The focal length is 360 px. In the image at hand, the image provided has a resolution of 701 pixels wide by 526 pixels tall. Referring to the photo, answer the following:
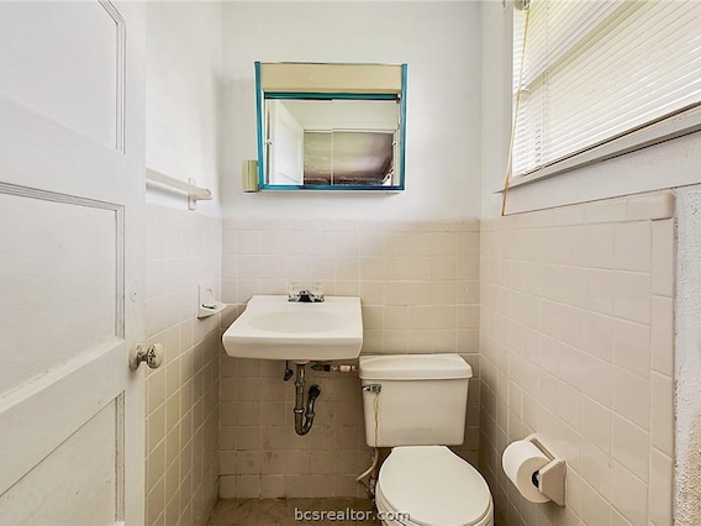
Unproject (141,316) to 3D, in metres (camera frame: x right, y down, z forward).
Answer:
(-0.48, 0.12, 0.82)

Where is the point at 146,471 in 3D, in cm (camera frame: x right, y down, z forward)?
(-60, 61, 105)

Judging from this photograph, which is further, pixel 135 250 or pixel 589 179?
pixel 589 179

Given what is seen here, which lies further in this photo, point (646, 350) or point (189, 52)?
point (189, 52)

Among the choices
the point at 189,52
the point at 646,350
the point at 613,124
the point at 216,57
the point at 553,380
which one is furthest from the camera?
the point at 216,57

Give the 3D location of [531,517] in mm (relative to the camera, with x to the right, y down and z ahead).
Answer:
(624, 878, 1234)

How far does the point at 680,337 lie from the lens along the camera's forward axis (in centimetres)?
68

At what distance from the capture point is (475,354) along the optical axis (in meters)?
1.71

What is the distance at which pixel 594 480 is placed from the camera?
35.8 inches

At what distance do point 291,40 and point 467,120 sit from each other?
35.9 inches

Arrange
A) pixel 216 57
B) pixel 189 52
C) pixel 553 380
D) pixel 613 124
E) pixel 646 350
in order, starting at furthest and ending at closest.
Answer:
pixel 216 57
pixel 189 52
pixel 553 380
pixel 613 124
pixel 646 350

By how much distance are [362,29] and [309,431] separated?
191cm

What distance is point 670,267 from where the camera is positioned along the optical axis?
0.70 meters

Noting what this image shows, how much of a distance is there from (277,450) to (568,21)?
2014 millimetres

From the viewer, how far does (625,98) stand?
0.88 m

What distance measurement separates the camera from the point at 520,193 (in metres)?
1.33

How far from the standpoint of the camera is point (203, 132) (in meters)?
1.49

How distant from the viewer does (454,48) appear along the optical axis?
170 cm

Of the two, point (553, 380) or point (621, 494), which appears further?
point (553, 380)

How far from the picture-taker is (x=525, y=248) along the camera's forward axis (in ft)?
4.17

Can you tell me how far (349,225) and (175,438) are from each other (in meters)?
1.09

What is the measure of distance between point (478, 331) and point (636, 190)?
104cm

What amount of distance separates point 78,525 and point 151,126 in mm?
987
